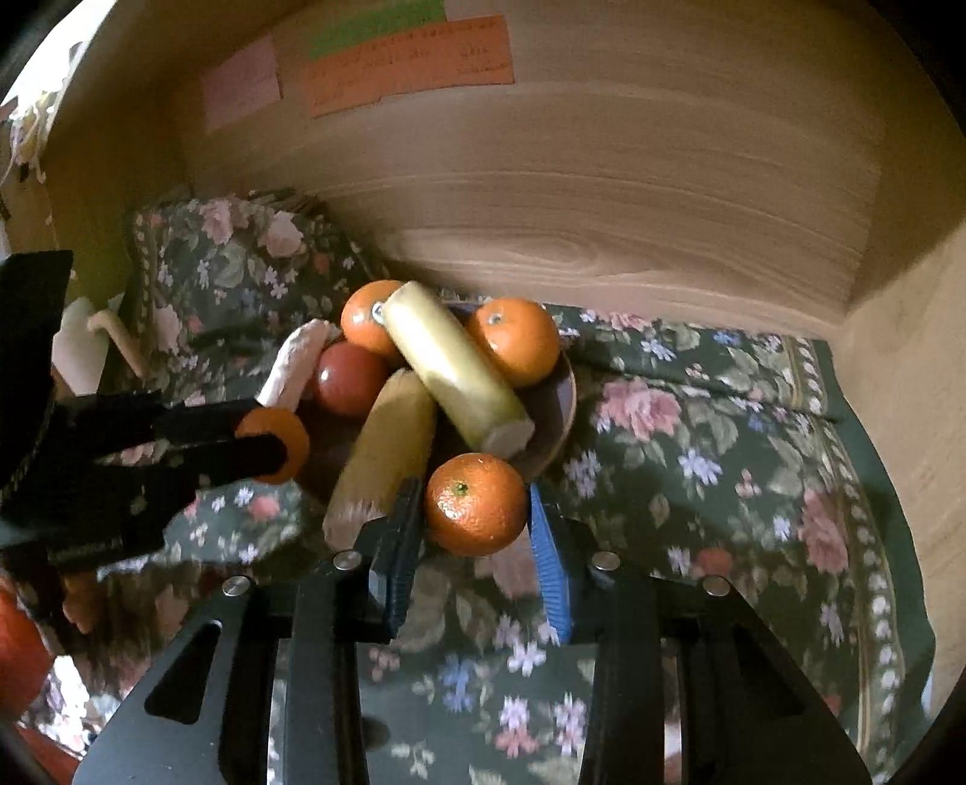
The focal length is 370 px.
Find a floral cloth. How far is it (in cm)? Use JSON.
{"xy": [716, 451], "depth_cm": 19.5}
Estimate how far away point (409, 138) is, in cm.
26.2
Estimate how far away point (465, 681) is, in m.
0.126
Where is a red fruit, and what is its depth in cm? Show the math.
Position in the image: (350, 374)
Edges: (331, 412), (363, 348)
Apparent size = sqrt((363 - 331)^2 + (412 - 348)^2) = 72 px
Physical size ≈ 4.4 cm
Depth = focal length * physical size / apparent size = 370 * 4.4 / 72 = 22.6 cm
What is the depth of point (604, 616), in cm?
6.2
